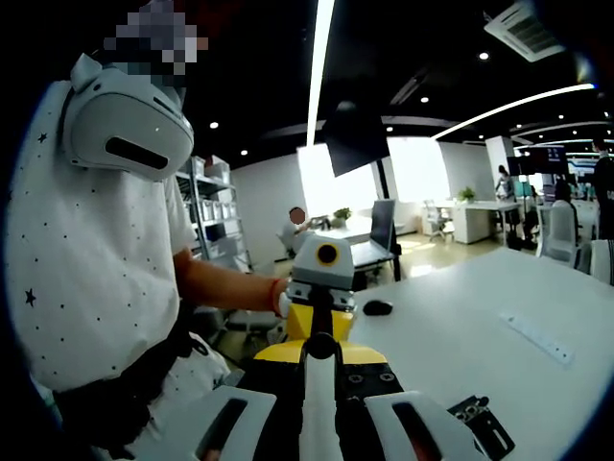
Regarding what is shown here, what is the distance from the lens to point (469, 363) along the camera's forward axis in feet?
0.97

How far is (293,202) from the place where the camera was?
458.4cm

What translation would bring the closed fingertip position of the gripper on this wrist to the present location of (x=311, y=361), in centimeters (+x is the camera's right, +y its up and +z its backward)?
(-1.5, -23.3, -33.7)

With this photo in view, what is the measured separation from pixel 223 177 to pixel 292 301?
121.42 inches

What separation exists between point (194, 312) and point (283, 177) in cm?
368.4

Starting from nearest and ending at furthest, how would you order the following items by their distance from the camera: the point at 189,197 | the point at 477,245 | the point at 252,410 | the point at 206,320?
1. the point at 252,410
2. the point at 206,320
3. the point at 189,197
4. the point at 477,245

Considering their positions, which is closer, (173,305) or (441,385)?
(173,305)

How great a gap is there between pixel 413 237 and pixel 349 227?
242.2cm

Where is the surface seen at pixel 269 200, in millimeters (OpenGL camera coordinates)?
(-1086, 1071, -4585)

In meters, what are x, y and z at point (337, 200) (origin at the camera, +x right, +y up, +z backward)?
(0.497, 1.055, -4.586)

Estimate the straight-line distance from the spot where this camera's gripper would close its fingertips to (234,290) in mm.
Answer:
286

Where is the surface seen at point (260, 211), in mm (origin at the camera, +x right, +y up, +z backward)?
(-1295, 806, -4613)

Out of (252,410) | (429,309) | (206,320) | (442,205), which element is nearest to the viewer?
(252,410)

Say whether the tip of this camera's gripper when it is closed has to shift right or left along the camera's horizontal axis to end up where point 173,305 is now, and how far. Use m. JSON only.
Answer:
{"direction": "left", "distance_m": 0.202}

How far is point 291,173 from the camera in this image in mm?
4513

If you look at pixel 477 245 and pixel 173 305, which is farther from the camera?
pixel 477 245

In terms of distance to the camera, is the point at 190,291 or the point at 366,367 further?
the point at 190,291

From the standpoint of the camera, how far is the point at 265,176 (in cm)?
452.6

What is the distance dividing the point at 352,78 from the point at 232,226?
335.1cm

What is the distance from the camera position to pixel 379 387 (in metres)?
0.06

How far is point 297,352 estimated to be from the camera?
87 mm

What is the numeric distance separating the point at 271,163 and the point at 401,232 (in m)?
3.64

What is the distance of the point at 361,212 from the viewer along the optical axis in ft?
15.09

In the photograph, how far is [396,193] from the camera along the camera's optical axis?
467.4cm

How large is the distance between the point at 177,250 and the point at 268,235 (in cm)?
443.5

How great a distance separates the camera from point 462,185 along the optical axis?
4.49 meters

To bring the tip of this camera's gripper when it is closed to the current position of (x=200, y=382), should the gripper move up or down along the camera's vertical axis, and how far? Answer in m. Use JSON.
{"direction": "down", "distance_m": 0.127}
